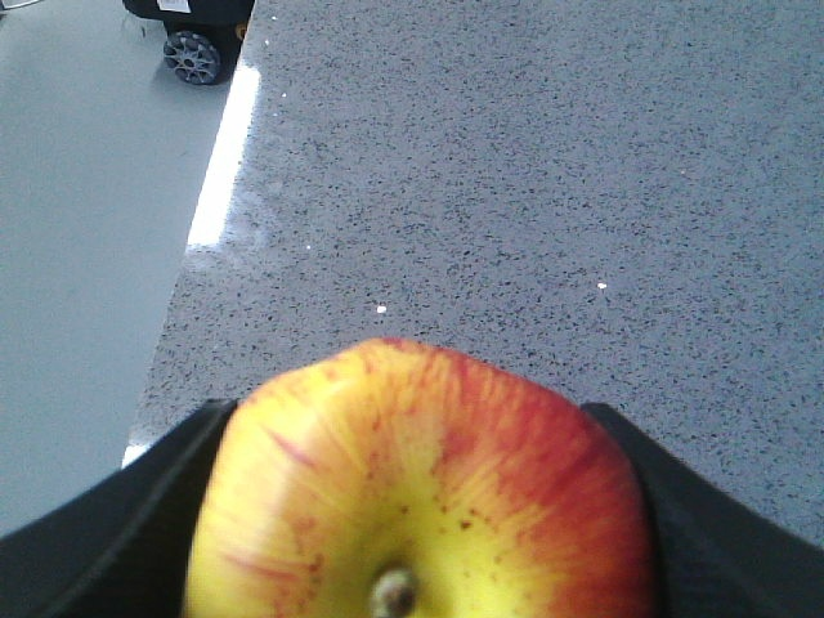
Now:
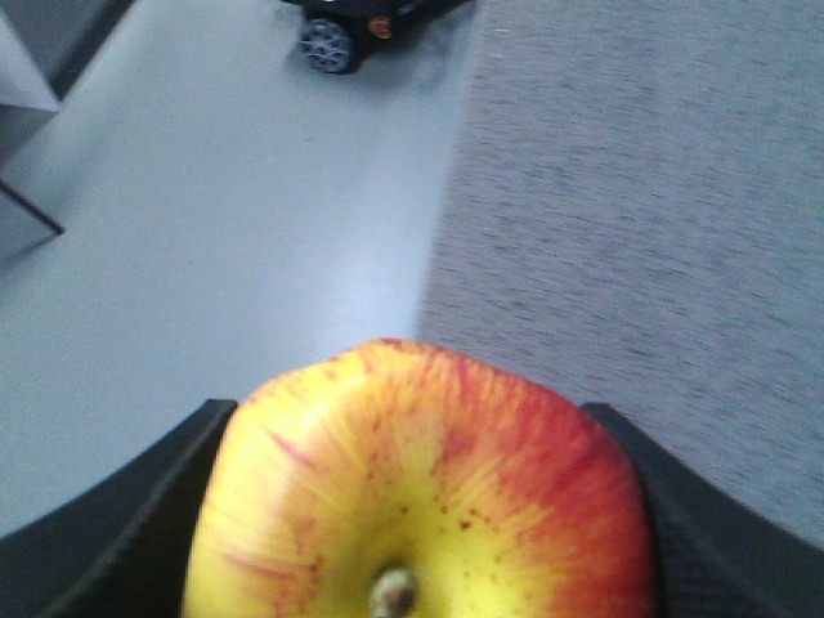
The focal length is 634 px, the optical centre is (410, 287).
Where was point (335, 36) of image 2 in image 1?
[200, 47]
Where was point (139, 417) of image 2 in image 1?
[25, 456]
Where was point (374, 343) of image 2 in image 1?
moved
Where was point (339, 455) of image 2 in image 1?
moved
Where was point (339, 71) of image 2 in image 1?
[208, 82]
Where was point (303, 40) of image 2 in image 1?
[169, 54]
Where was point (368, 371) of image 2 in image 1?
moved
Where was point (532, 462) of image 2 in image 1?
moved
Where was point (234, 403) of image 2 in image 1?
on the gripper
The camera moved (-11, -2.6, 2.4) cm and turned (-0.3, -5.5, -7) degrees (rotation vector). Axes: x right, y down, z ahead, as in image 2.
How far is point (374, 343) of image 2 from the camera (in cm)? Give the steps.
In image 1: it moved, so can't triangulate
Depth ≈ 10.0 cm
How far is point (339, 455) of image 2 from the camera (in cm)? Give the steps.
In image 1: it moved, so can't triangulate
Depth ≈ 8.5 cm
